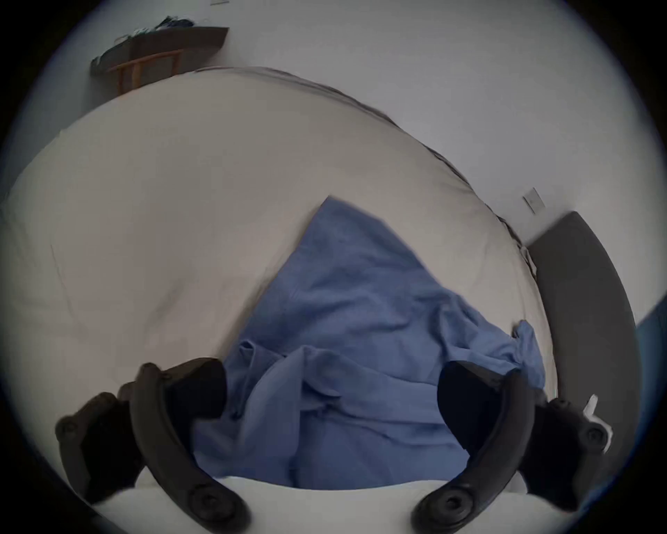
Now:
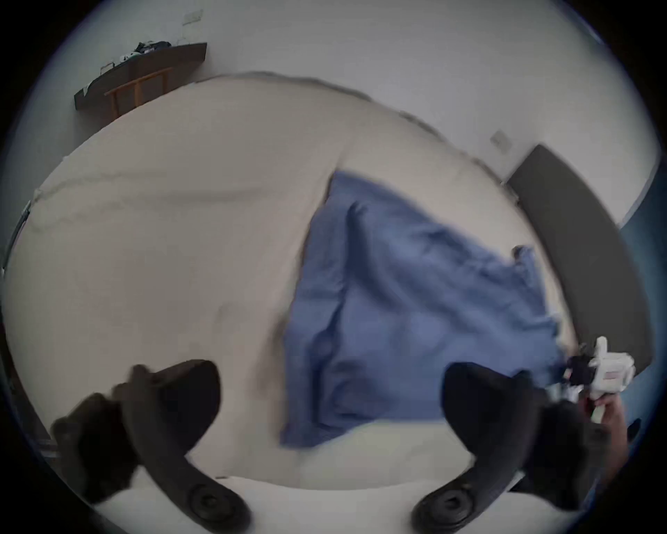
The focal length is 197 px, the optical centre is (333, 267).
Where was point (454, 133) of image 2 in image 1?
[483, 182]
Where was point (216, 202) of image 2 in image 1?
out of view
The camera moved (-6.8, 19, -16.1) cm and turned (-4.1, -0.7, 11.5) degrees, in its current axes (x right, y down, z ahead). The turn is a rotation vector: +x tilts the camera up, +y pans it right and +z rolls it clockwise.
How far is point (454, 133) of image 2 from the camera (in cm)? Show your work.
Match in image 1: (483, 182)
Lens distortion: too large to triangulate
Depth ≈ 89.6 cm
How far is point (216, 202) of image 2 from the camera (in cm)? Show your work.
Match in image 1: out of view, so can't triangulate
Depth ≈ 17.8 cm
